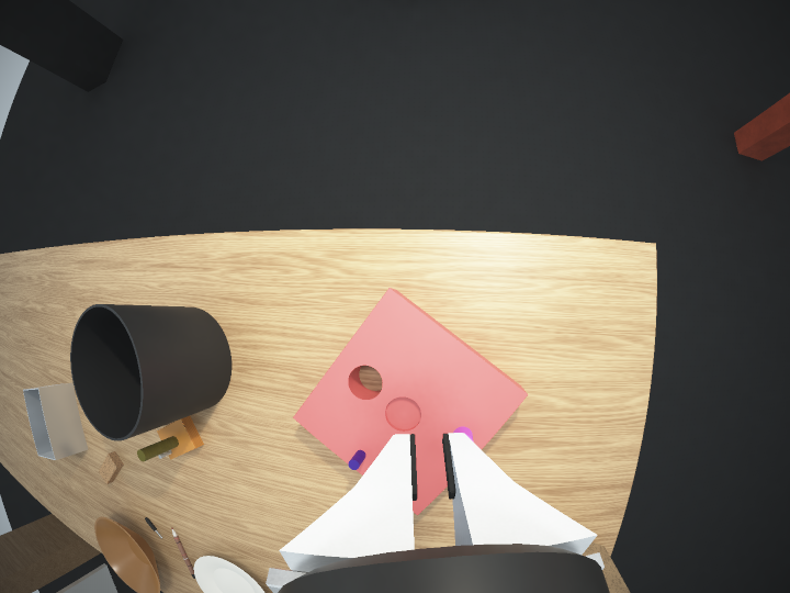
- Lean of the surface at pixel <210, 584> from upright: 69 degrees
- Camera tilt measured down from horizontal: 80 degrees
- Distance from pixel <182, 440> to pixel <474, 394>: 38 cm
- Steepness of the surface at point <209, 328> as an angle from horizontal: 89 degrees
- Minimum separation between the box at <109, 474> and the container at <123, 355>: 21 cm
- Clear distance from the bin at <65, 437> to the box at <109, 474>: 6 cm
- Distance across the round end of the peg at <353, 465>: 1 cm
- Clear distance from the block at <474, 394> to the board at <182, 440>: 17 cm
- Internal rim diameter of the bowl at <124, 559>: 17 cm
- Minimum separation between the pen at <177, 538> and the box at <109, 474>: 13 cm
